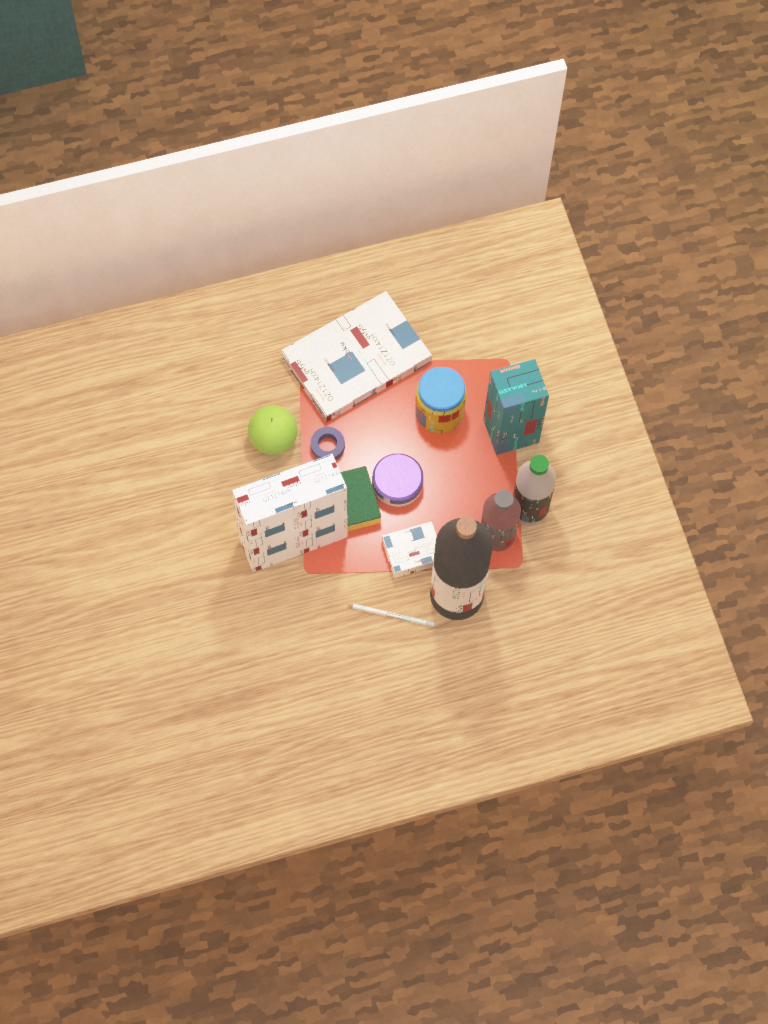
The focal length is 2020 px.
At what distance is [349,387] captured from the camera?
3397 mm

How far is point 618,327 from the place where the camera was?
433.0 cm

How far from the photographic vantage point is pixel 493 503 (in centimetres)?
320.2

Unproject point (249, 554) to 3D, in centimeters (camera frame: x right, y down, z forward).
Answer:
(-21.6, 6.8, 323.7)

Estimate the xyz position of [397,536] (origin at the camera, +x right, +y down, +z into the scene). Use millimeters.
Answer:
(22, 40, 3298)

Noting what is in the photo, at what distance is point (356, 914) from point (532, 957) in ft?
1.131

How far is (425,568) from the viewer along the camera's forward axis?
10.831 feet

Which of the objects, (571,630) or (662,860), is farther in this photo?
(662,860)

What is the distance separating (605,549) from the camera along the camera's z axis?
3.326m

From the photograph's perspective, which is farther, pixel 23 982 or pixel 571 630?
pixel 23 982

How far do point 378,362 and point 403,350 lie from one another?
1.90 inches

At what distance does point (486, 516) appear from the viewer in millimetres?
3220

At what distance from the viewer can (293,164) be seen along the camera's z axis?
3371mm

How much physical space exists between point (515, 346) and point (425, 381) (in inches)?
8.62

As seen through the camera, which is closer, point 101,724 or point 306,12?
point 101,724

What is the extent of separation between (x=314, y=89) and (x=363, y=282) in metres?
1.182

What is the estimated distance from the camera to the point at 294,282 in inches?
137.80

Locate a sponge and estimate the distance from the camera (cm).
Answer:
(360, 499), 331.8 cm
